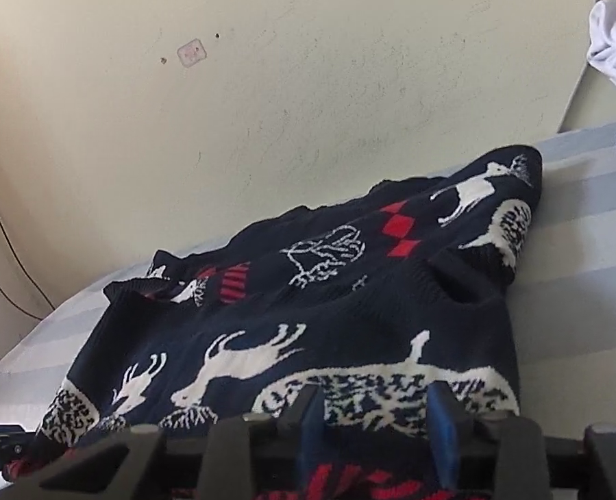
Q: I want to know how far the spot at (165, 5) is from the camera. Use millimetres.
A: Roughly 498 millimetres
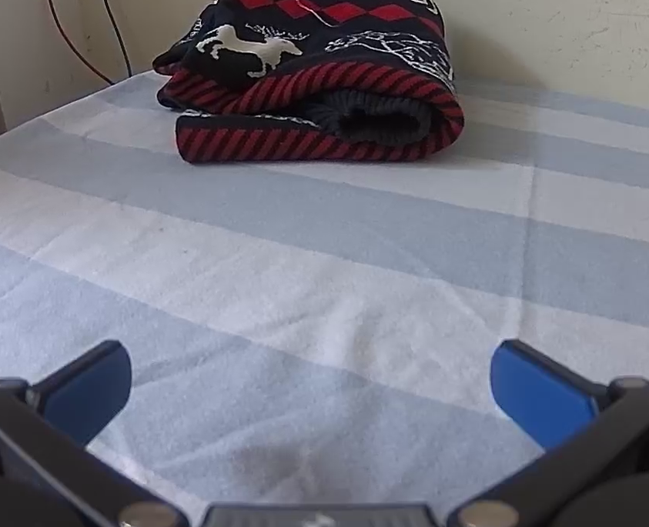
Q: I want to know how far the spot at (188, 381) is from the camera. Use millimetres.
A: Roughly 197 millimetres
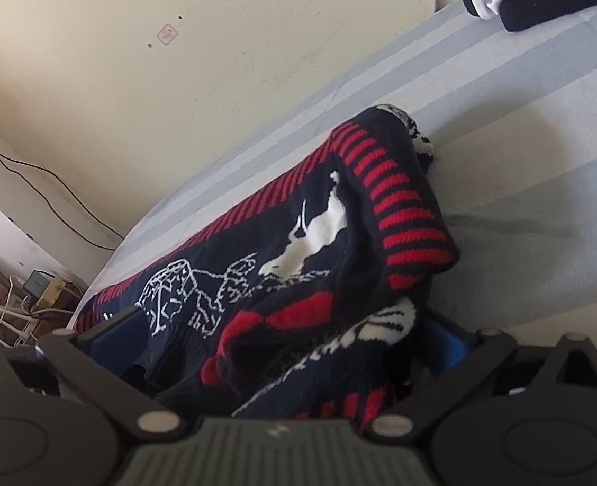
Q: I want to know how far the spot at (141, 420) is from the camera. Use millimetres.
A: Roughly 60 millimetres
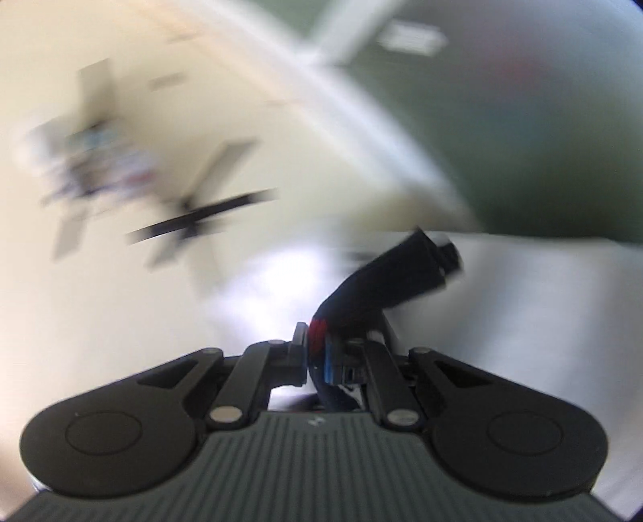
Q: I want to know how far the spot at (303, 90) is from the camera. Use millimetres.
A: Roughly 395 millimetres
